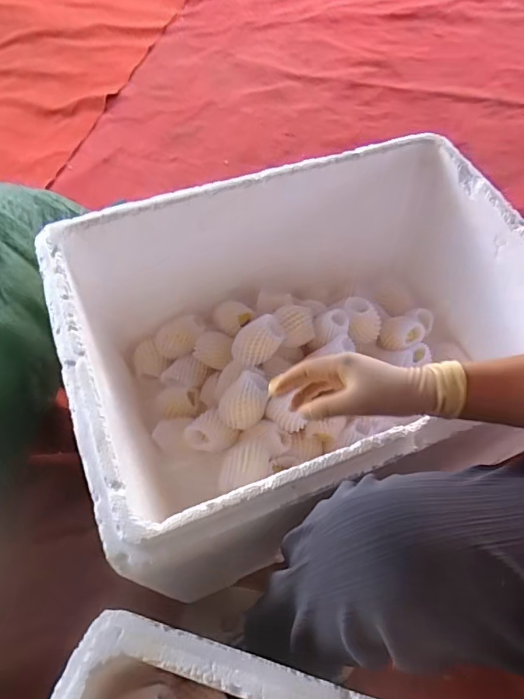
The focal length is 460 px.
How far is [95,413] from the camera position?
0.456 meters

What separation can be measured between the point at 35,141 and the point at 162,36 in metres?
0.583

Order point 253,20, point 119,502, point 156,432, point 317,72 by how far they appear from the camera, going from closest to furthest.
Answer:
point 119,502, point 156,432, point 317,72, point 253,20

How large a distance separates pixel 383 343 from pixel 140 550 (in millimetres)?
521

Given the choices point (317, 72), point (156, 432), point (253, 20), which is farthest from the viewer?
point (253, 20)

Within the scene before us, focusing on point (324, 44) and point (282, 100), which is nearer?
point (282, 100)

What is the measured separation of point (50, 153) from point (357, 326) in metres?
1.008

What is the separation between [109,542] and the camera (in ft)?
1.281

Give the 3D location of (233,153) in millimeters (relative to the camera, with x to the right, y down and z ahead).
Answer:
(-66, -495, 1260)

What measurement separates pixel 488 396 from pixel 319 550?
0.639 ft

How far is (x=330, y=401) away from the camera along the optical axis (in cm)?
38.9

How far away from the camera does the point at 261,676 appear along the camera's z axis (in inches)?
13.49

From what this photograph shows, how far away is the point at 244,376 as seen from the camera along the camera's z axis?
659 mm

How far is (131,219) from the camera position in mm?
624

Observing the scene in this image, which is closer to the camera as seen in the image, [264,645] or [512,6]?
[264,645]

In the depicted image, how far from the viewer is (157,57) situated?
1.514m

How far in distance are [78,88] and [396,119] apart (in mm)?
924

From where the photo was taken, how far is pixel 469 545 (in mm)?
269

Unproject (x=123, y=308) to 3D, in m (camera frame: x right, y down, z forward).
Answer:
(-0.197, -0.054, 0.705)

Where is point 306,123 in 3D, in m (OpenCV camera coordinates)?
(0.131, -0.610, 1.327)

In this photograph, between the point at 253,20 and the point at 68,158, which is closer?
the point at 68,158

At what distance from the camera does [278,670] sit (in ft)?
1.143

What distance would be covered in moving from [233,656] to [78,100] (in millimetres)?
1502
